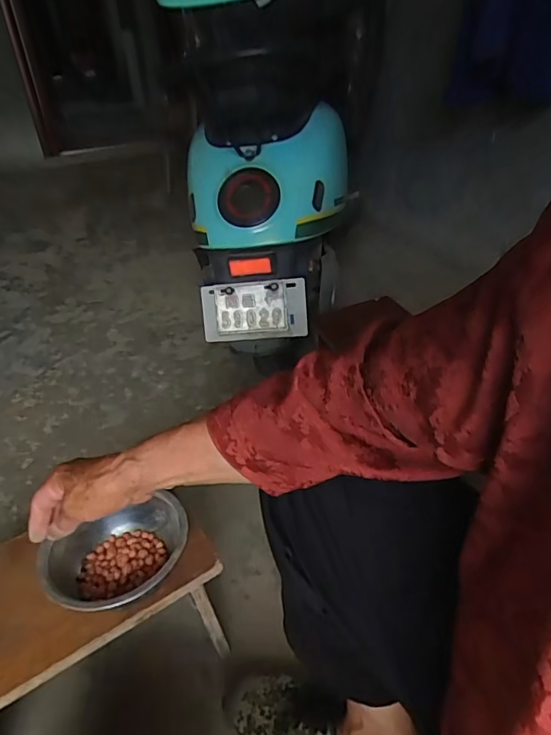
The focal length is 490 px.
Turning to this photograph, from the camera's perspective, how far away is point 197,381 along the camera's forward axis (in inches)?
51.42

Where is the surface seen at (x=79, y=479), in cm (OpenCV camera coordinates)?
(-17.2, 9.8, 43.0)

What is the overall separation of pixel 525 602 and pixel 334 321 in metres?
0.910

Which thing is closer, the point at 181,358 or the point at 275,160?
the point at 275,160

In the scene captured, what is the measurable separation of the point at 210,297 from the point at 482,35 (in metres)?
0.857

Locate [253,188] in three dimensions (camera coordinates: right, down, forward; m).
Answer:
(-0.044, -0.360, 0.981)

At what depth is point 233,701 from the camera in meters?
0.627

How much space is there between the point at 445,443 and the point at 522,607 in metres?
0.101

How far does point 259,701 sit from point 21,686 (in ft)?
0.941

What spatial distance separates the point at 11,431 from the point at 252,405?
1005 mm

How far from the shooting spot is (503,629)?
0.818 feet

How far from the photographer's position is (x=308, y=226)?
98.6 cm

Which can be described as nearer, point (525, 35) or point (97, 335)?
point (525, 35)

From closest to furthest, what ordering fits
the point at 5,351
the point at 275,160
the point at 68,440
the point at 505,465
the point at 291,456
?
the point at 505,465
the point at 291,456
the point at 275,160
the point at 68,440
the point at 5,351

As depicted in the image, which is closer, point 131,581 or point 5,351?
point 131,581

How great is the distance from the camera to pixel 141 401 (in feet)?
4.119

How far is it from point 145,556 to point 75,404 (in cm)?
77.8

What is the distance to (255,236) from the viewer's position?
3.141 feet

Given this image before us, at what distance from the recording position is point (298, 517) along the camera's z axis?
42.1 cm

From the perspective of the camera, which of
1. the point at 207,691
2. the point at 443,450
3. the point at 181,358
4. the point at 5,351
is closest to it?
the point at 443,450

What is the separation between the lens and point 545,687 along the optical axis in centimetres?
20.0

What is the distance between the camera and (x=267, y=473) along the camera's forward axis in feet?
1.334

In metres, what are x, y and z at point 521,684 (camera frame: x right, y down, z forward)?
(0.108, 0.139, 0.215)
